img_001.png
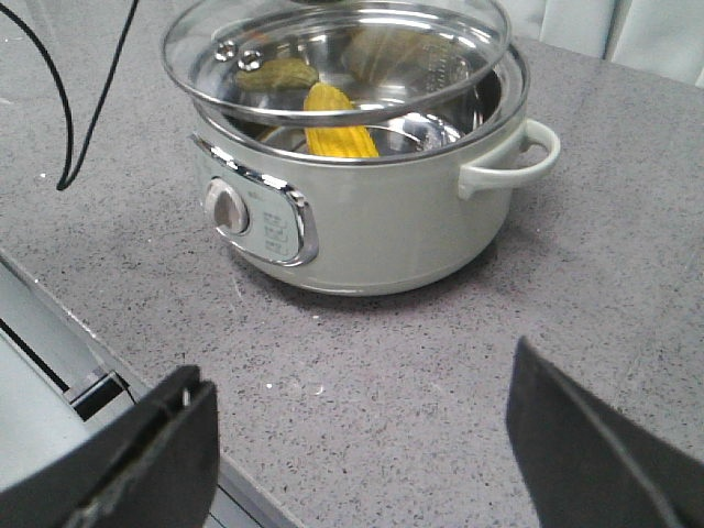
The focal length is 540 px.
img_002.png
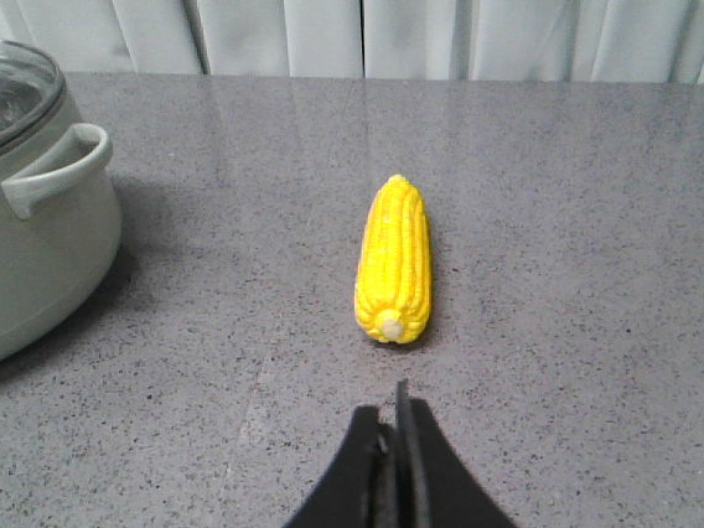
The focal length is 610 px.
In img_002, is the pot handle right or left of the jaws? Left
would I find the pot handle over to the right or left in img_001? Right
